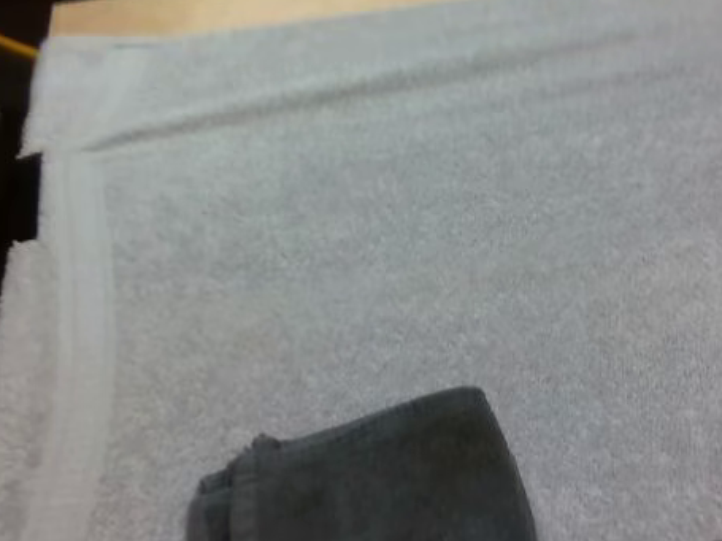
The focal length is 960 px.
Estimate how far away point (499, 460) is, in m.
0.42
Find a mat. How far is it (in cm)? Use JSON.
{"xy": [76, 335], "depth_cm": 46.6}
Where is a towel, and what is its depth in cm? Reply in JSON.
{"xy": [381, 500], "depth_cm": 40.2}
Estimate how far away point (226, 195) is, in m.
0.49
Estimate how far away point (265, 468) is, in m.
0.41
